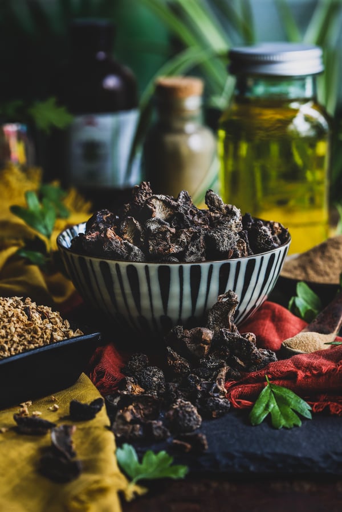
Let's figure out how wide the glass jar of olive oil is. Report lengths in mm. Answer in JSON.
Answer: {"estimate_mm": 80}
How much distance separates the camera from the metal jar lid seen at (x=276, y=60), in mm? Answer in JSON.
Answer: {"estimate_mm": 679}
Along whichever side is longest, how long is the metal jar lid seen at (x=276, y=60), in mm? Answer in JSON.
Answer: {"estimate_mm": 64}
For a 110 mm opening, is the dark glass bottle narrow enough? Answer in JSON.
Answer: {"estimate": true}
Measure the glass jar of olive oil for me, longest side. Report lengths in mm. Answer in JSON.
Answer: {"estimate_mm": 154}
